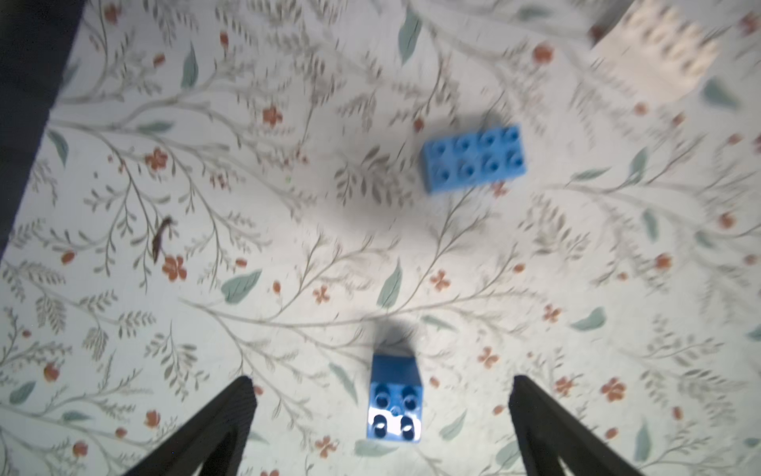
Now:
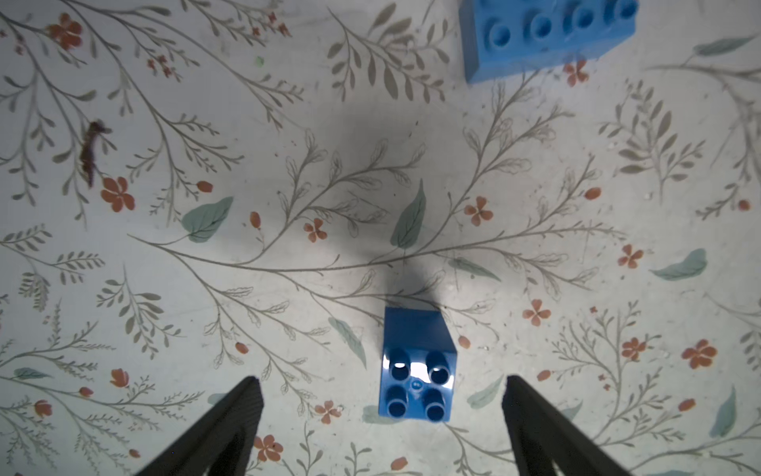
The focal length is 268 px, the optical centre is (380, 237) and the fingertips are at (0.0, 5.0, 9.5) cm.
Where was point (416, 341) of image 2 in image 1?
[395, 379]
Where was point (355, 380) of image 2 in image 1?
[349, 417]
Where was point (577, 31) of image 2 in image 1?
[490, 173]
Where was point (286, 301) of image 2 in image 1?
[296, 350]
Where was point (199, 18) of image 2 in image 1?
[248, 152]
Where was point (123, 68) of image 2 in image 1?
[192, 182]
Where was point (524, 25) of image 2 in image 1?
[458, 168]
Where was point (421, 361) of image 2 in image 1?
[398, 394]
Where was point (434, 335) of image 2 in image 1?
[409, 375]
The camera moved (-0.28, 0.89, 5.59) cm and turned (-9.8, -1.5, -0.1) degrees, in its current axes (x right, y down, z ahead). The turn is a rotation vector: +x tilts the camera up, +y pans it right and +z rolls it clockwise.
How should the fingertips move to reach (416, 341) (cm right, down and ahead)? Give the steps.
Same point in image 1: (395, 379)
Lens distortion: small, but non-square pixels can throw off triangulation
Estimated depth ≈ 11.7 cm
Right of the camera ≈ 1.6 cm
Down from the camera ≈ 4.2 cm
From the fingertips = (right, down, depth) - fingertips = (1.6, 4.2, 11.7) - (0.0, 5.0, 9.5) = (1.6, -0.8, 2.2) cm
Would closing now pinch that exact spot? no
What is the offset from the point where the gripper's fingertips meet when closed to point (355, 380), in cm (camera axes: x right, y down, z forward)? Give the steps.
Same point in image 1: (349, 417)
Lens distortion: small, but non-square pixels can throw off triangulation
Estimated depth ≈ 15.7 cm
Right of the camera ≈ -1.4 cm
Down from the camera ≈ 7.8 cm
From the fingertips = (right, down, depth) - fingertips = (-1.4, 7.8, 15.7) - (0.0, 5.0, 9.5) = (-1.4, 2.8, 6.2) cm
Would closing now pinch that exact spot? no
